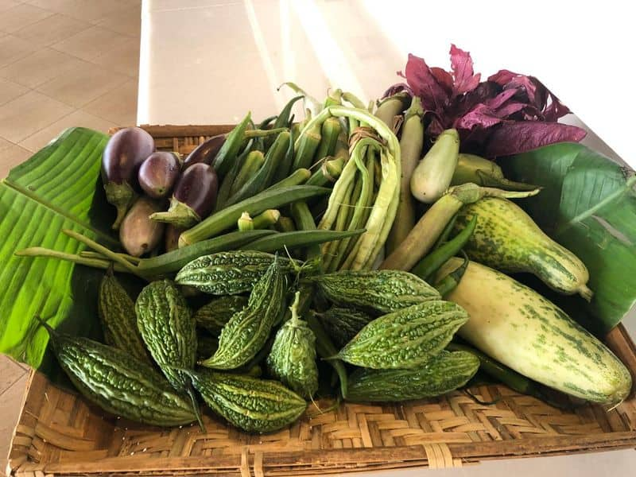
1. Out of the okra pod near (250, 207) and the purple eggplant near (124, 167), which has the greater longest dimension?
The okra pod comes out bigger.
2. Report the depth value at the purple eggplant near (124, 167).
That's 686 mm.
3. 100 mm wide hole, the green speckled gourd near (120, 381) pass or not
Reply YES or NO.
YES
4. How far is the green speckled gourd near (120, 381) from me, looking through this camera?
565 mm, roughly.
